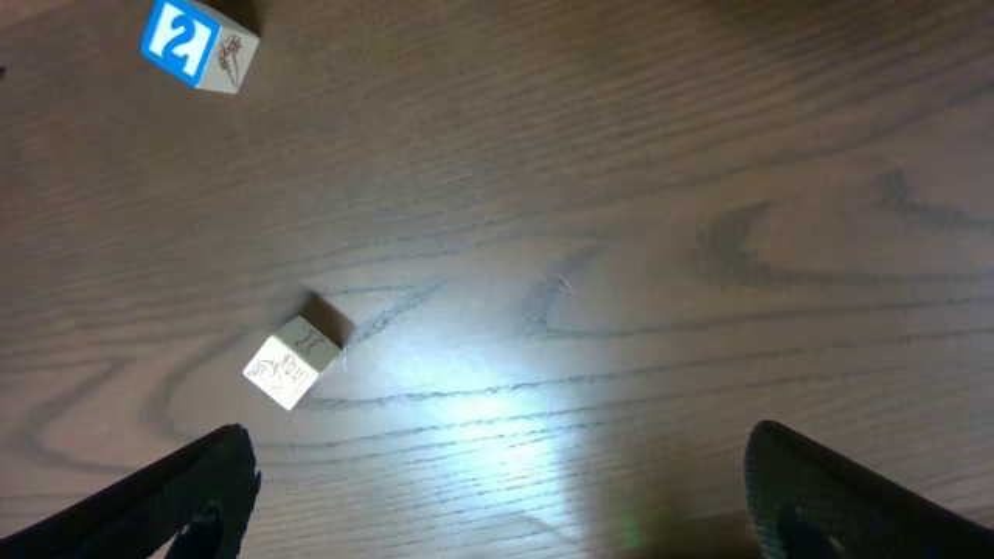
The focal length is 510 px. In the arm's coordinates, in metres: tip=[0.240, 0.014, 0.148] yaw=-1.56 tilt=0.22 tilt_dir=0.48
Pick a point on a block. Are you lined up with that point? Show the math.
Block: pixel (202, 47)
Going straight down, the gripper lands at: (527, 273)
Gap right in the picture ~ -0.139 m
Gap up in the picture ~ 0.102 m
Picture right, in the arm's axes = (cos(yaw), sin(yaw)) = (cos(-1.56), sin(-1.56)) = (0.011, -1.000)
Picture up, in the arm's axes = (-sin(yaw), cos(yaw)) = (1.000, 0.011)
Move = gap right * picture right + gap up * picture up = -0.139 * (0.011, -1.000) + 0.102 * (1.000, 0.011) = (0.100, 0.140) m
New position = tip + move = (0.240, 0.014) + (0.100, 0.140) = (0.340, 0.154) m
Length of the move = sqrt(0.100**2 + 0.140**2) = 0.172 m
Lined up (within 0.02 m)? 0.172 >= 0.02, so no
